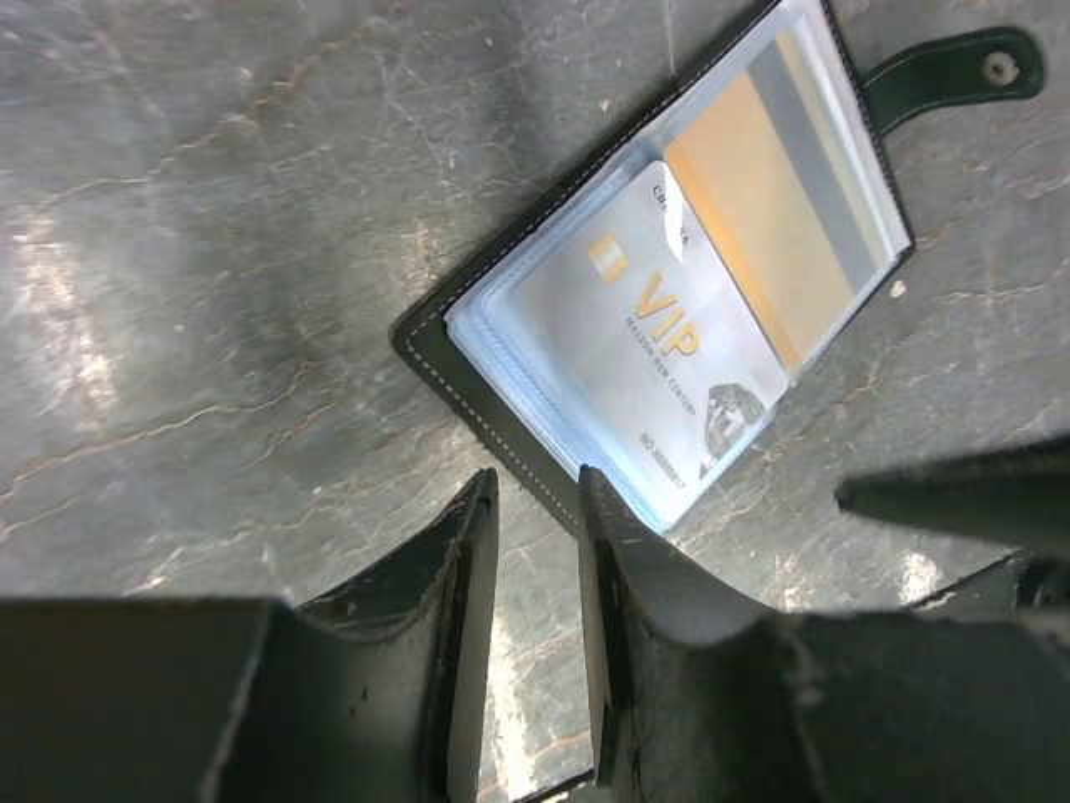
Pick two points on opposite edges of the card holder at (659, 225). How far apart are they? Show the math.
Physical size ≈ 17.6 cm
Edges: (498, 457), (932, 42)
Apparent size = √((932 - 498)² + (457 - 42)²) = 600 px
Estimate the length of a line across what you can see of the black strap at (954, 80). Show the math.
Physical size ≈ 1.9 cm
Edges: (944, 39), (961, 104)
Apparent size = √((961 - 944)² + (104 - 39)²) = 67 px
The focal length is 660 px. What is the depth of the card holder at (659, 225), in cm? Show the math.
Depth = focal length × physical size / apparent size = 660 × 17.6 / 600 = 19.4 cm
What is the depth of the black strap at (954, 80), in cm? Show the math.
Depth = focal length × physical size / apparent size = 660 × 1.9 / 67 = 18.7 cm
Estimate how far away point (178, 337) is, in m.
0.142
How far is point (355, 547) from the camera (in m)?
0.173
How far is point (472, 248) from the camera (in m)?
0.165
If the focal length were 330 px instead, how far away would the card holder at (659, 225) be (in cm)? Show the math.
Depth = focal length × physical size / apparent size = 330 × 17.6 / 600 = 9.7 cm
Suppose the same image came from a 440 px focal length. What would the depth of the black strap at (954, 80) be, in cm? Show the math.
Depth = focal length × physical size / apparent size = 440 × 1.9 / 67 = 12.5 cm
